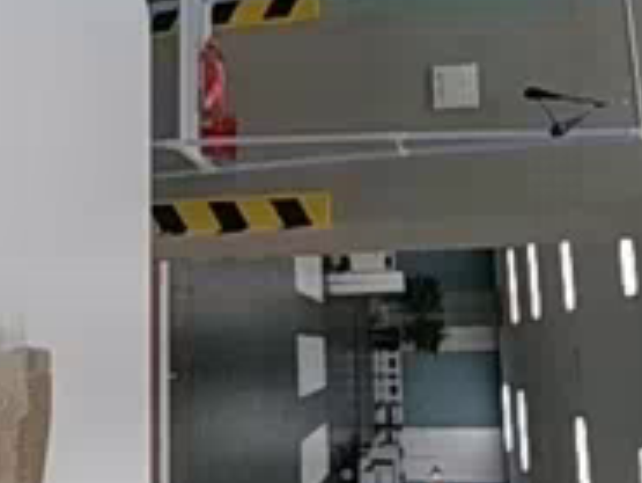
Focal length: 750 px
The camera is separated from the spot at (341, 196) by 2.17 meters.
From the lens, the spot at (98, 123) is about 0.53 meters away.
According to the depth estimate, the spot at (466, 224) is 2.35 meters from the camera.
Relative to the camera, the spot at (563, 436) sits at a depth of 9.07 meters.
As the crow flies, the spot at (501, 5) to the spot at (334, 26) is 0.47 meters.
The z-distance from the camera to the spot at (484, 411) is 13.93 meters.
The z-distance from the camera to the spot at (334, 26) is 2.25 meters.
